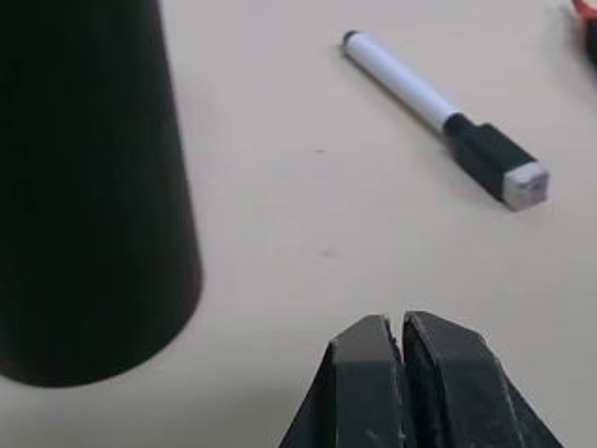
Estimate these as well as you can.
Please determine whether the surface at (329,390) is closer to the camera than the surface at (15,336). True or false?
true
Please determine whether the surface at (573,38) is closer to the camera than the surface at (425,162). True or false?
false
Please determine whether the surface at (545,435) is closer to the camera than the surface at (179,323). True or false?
true
